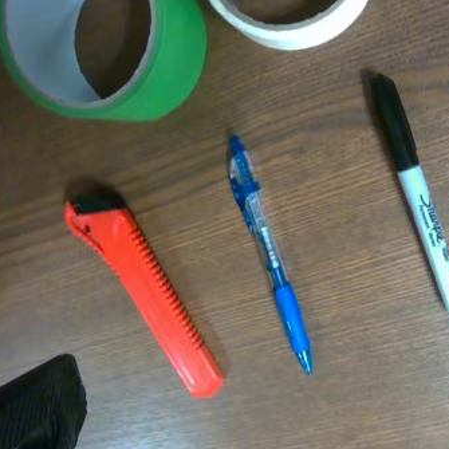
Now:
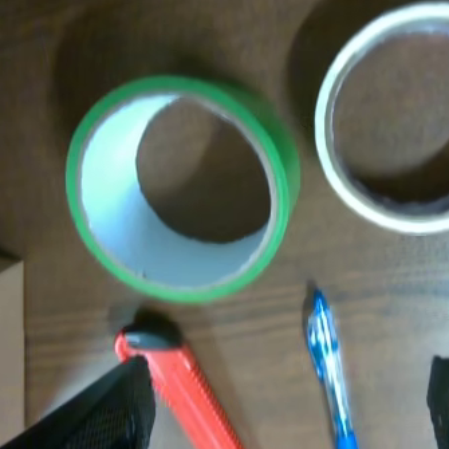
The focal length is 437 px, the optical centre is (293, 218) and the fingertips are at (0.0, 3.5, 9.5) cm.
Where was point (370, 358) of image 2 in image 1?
[295, 202]
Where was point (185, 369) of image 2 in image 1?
[125, 229]
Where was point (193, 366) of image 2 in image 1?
[135, 231]
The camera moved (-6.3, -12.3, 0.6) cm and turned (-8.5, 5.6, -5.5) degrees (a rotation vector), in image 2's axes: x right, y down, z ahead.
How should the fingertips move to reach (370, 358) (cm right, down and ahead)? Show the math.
Match in image 1: (295, 202)
Lens distortion: small
Without the rotation = (295, 202) rotated by (8.5, -5.6, 5.5) degrees = (257, 134)
Parallax in y = 134 - 358 = -224 px
Pixels from centre = 134 - 218 = -84 px
Depth = (focal length * move down - pixels from centre * move ahead) / parallax = (437 * (-12.3) - (-84) * 0.6) / (-224) = (-5375.1 - (-50.4)) / (-224) = -5324.7 / (-224) = 23.8 cm
Right of the camera = (x - centre x) * depth / focal length = (370 - 293) * 23.8 / 437 = 4.2 cm
Down from the camera = (y - centre y) * depth / focal length = (358 - 218) * 23.8 / 437 = 7.6 cm
Offset = (right, down, depth) - fingertips = (4.2, 7.6, 23.8) - (0.0, 3.5, 9.5) = (4.2, 4.1, 14.3) cm
Between the fingers? no
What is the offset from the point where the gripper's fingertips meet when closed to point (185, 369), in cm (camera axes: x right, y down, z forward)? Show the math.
Match in image 1: (125, 229)
Lens distortion: small
Without the rotation = (125, 229) rotated by (8.5, -5.6, 5.5) degrees = (75, 144)
Parallax in y = 144 - 369 = -225 px
Pixels from centre = 144 - 218 = -74 px
Depth = (focal length * move down - pixels from centre * move ahead) / parallax = (437 * (-12.3) - (-74) * 0.6) / (-225) = (-5375.1 - (-44.4)) / (-225) = -5330.7 / (-225) = 23.7 cm
Right of the camera = (x - centre x) * depth / focal length = (185 - 293) * 23.7 / 437 = -5.9 cm
Down from the camera = (y - centre y) * depth / focal length = (369 - 218) * 23.7 / 437 = 8.2 cm
Offset = (right, down, depth) - fingertips = (-5.9, 8.2, 23.7) - (0.0, 3.5, 9.5) = (-5.9, 4.7, 14.2) cm
Between the fingers? no
